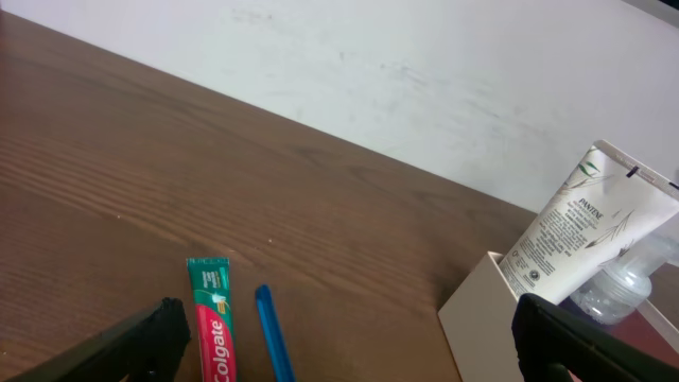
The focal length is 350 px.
Question: L/R offset to the Colgate toothpaste tube @ (x=208, y=270) from the tips?
1. 110 millimetres right
2. 110 millimetres left
Answer: 2. 110 millimetres left

Question: would 300 millimetres of forward travel leave the gripper short of the Colgate toothpaste tube @ (x=208, y=270)
1. No
2. Yes
Answer: 1. No

Question: Straight-line distance, gripper fingertips to the white Pantene tube @ (x=613, y=201)?
1. 53 millimetres
2. 247 millimetres
3. 115 millimetres
4. 532 millimetres
Answer: 2. 247 millimetres

